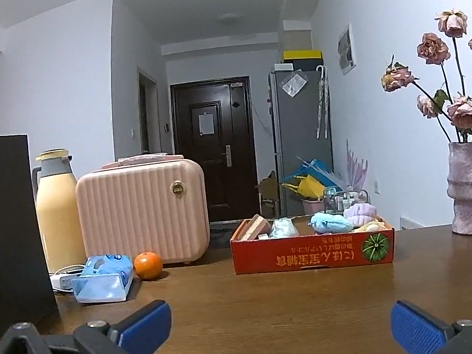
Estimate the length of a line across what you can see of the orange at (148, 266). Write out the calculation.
Physical span ≈ 6.2 cm
Edge pixels: (145, 251), (151, 280)
Span in the image = √((151 - 145)² + (280 - 251)²) = 30 px
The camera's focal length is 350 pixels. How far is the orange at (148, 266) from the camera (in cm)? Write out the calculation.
Depth = focal length × physical span / span in the image = 350 × 6.2 / 30 = 72.3 cm
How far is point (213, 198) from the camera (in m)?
5.158
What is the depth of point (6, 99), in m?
2.494
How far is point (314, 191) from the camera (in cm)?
293.2
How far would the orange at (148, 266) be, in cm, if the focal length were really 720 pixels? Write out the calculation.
Depth = focal length × physical span / span in the image = 720 × 6.2 / 30 = 148.8 cm
